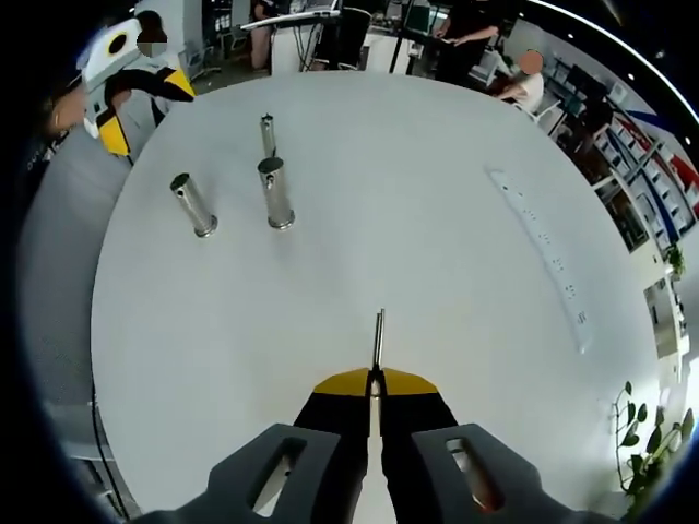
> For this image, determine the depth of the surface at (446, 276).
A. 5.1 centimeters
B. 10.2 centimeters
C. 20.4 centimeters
C.
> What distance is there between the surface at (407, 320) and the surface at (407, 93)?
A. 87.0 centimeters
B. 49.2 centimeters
B.
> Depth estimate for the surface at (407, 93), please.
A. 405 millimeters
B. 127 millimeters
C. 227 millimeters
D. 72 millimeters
A.
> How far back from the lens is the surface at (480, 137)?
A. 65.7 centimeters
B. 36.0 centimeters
B.
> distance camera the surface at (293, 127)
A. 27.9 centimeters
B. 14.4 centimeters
A.
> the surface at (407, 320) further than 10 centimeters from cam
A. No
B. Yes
B.
